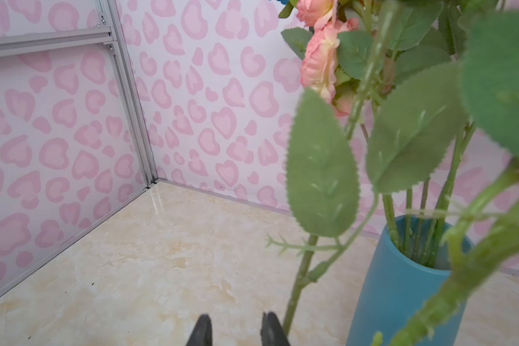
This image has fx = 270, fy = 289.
From which side of the photo should a sideways-moving cover start so that the blue vase stays visible longer than the peach bloom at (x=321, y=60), left or right?
=> left
In 'from the camera, the peach bloom is on the ___ of the blue vase', which option is incorrect, right or left?
=> right
